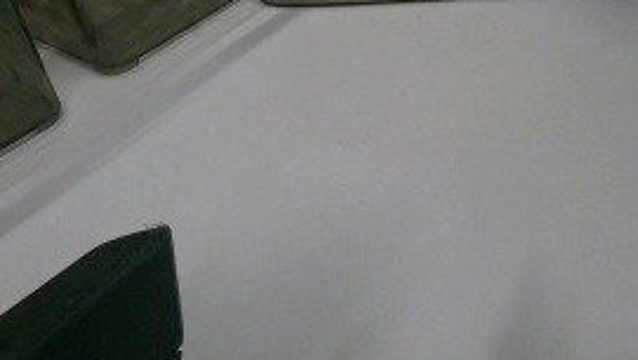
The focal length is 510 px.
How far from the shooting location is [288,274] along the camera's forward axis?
0.514 feet

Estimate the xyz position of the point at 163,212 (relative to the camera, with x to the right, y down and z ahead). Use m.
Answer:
(-0.050, 0.011, 0.173)

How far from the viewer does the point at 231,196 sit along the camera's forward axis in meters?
0.18

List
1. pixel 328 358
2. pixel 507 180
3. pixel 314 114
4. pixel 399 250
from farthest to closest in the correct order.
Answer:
pixel 314 114
pixel 507 180
pixel 399 250
pixel 328 358

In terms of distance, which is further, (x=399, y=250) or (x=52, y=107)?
(x=52, y=107)

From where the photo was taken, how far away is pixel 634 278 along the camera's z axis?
0.15 m

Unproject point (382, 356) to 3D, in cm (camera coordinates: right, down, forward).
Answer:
(1.8, 4.9, 13.8)

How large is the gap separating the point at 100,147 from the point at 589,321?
0.18 m

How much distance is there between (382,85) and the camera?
0.728ft

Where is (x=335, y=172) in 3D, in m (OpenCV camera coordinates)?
(0.007, -0.002, 0.186)

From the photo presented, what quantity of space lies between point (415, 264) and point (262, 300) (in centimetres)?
4.8

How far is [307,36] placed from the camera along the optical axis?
24.7cm

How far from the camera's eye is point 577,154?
0.19m

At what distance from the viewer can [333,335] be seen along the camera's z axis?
0.467 ft

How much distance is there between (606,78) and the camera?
22.9 centimetres

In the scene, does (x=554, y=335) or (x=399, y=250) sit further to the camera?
(x=399, y=250)

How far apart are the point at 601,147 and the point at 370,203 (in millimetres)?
101

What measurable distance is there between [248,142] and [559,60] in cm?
15.4

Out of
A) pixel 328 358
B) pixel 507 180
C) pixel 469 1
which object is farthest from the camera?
pixel 469 1

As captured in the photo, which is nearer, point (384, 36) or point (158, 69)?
point (158, 69)

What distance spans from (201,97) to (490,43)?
0.14 metres

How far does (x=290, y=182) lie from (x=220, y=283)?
0.149ft

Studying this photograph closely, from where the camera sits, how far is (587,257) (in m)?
0.16
